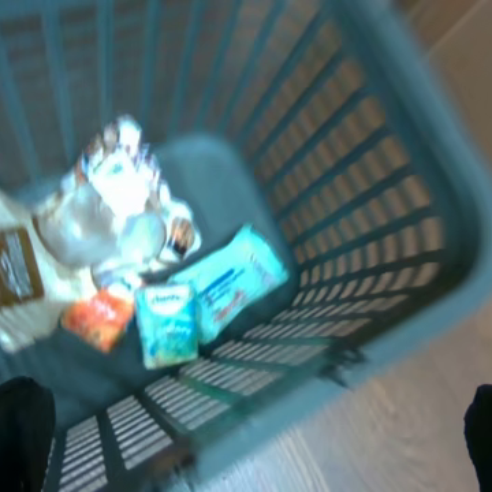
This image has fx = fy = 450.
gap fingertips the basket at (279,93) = 36 cm
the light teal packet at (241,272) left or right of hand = left
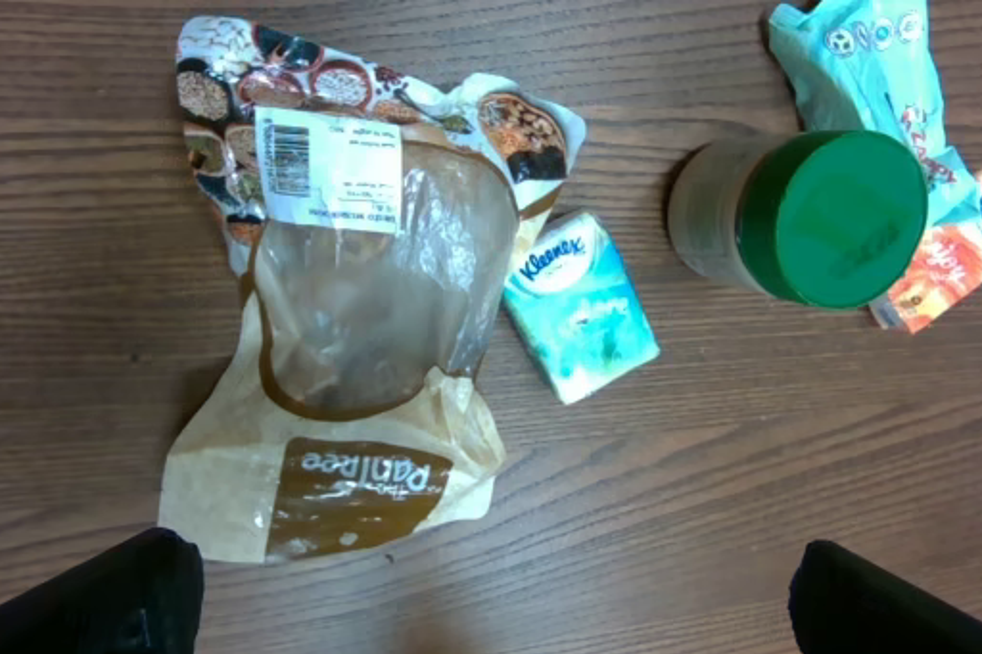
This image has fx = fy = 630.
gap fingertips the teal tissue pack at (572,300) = 19 cm
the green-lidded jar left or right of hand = right
